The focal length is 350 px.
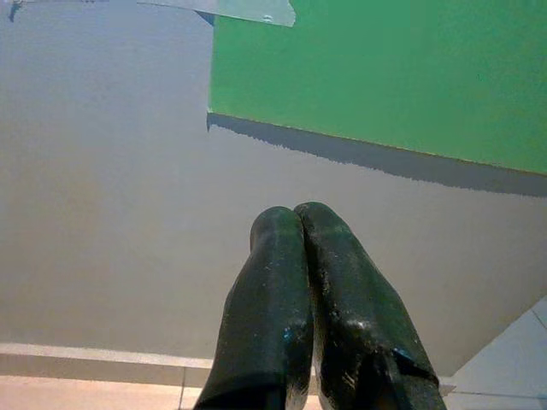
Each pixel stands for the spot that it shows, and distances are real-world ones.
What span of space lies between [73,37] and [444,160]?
39.9 cm

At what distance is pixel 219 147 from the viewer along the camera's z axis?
38.2 centimetres

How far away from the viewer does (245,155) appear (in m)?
0.389

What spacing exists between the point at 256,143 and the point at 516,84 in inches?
10.36

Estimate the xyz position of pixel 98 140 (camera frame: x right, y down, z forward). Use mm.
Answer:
(-190, -65, 378)

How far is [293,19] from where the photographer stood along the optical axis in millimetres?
302

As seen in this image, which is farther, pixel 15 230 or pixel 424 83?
pixel 15 230

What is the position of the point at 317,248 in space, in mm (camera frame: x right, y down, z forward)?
(9, 10, 75)

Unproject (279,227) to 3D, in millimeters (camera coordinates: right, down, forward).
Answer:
(1, 6, 79)

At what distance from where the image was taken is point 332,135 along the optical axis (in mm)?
372

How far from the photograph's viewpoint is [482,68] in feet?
1.083

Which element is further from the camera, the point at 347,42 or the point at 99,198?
the point at 99,198

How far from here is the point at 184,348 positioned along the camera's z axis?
669 mm

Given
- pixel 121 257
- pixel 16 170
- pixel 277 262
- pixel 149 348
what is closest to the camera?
pixel 277 262

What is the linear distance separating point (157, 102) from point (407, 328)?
344mm

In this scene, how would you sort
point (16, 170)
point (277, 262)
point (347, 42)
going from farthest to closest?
point (16, 170) > point (347, 42) > point (277, 262)

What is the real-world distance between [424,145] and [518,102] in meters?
0.095

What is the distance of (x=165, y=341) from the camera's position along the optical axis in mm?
653

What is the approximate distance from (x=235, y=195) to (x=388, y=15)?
245 millimetres

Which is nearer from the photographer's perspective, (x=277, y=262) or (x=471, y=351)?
(x=277, y=262)

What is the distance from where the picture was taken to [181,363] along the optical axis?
696 mm

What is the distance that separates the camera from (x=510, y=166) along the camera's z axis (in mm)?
404

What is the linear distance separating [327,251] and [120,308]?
597mm
